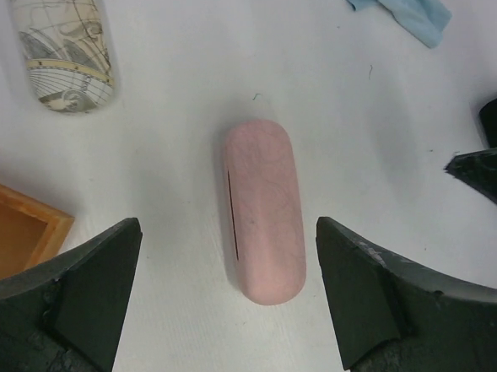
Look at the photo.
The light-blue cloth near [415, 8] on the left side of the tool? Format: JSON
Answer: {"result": false}
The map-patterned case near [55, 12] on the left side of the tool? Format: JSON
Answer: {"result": true}
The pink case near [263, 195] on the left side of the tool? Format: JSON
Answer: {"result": false}
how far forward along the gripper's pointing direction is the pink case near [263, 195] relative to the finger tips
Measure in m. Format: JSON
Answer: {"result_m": 0.082}
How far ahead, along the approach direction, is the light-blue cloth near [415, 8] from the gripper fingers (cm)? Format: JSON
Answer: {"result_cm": 30.0}
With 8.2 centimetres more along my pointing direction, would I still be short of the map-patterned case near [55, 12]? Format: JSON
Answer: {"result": true}
